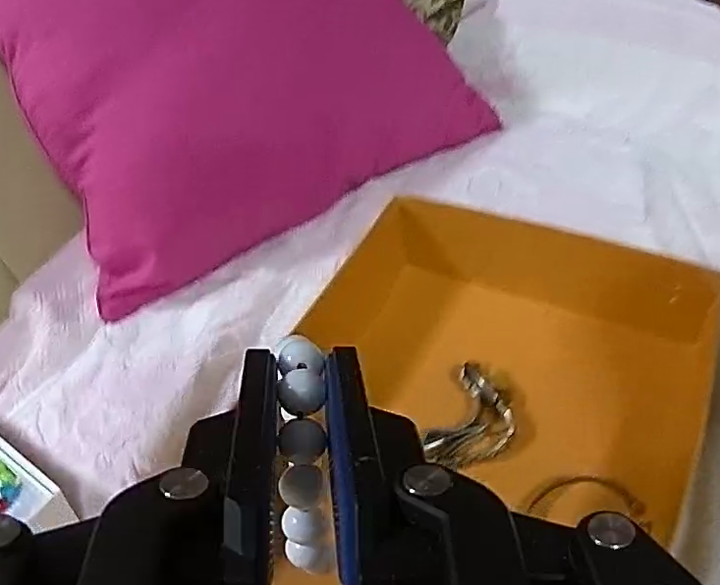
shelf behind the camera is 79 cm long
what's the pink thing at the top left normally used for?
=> resting or leaning on
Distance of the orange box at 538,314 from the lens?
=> 356mm
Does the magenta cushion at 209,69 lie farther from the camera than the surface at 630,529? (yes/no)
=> Yes
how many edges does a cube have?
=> 12 edges
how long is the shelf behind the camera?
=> 79 cm
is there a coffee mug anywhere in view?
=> No, there's no coffee mug in view.
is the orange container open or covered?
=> open at the top
